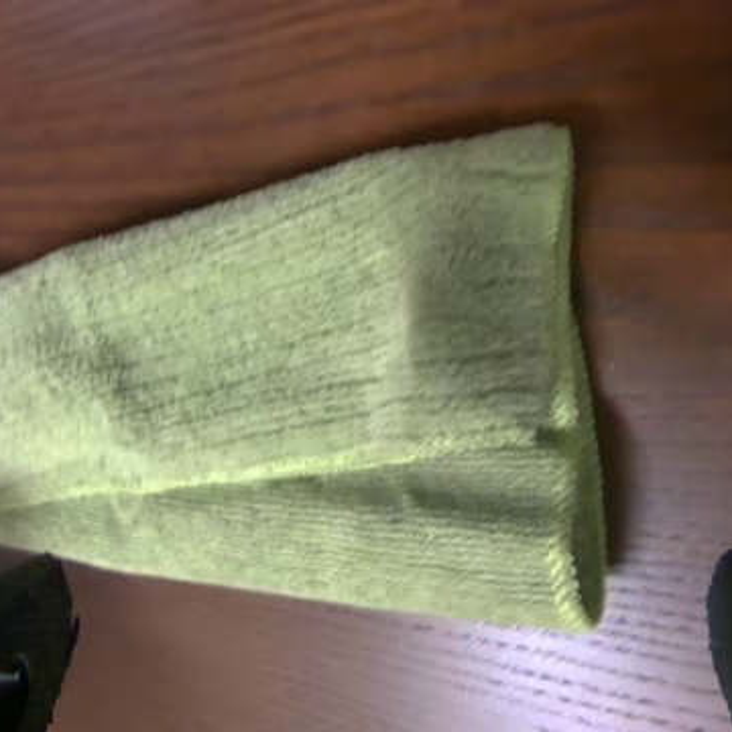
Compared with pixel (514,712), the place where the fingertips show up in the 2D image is higher.
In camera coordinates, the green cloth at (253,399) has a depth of 17.5 cm.
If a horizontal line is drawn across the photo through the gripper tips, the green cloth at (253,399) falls above it.
